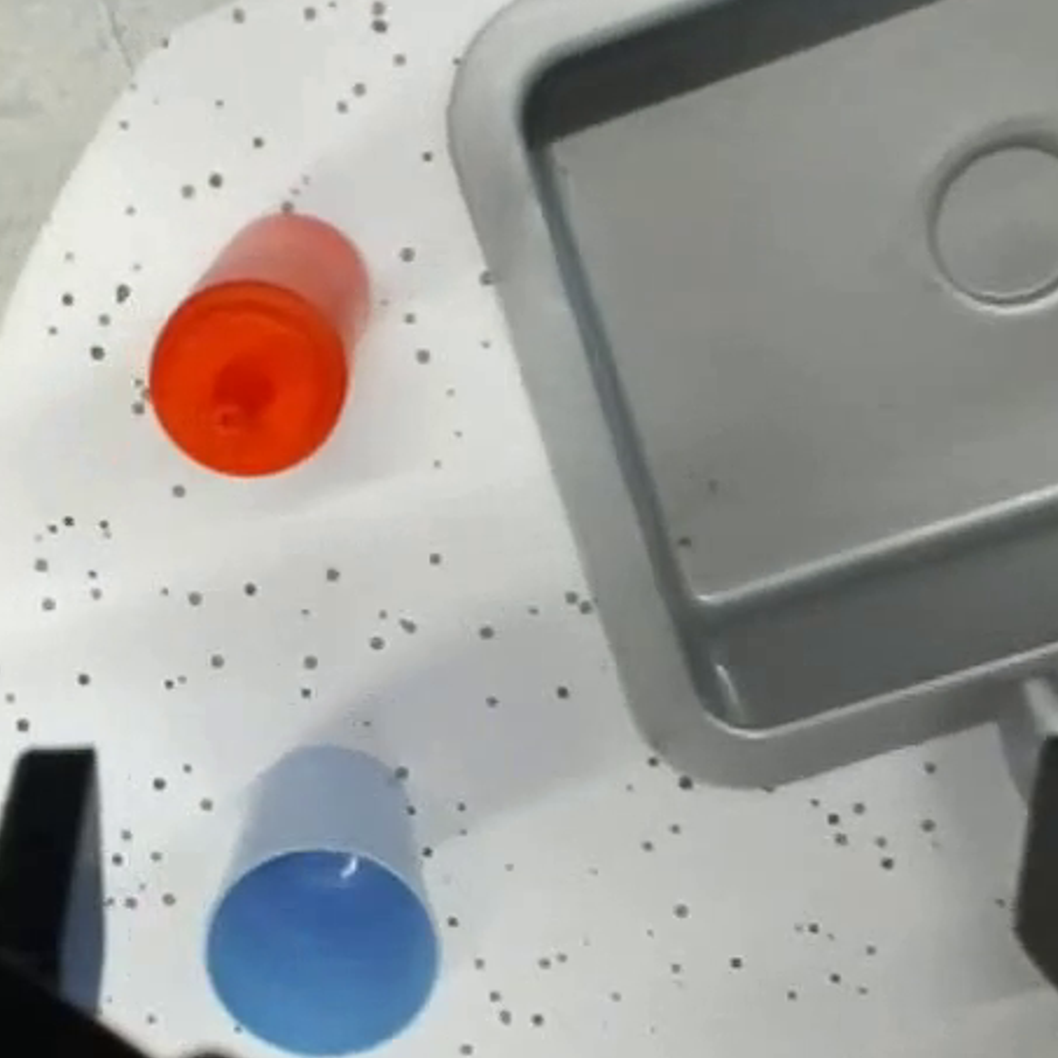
Operator: After a quarter turn to the left, which edge would the light-blue cup be closer to, the bottom or top?
Robot: Bottom.
Operator: To put the light-blue cup at the image centre by turning the camera, should the camera turn right or left?
Robot: Left.
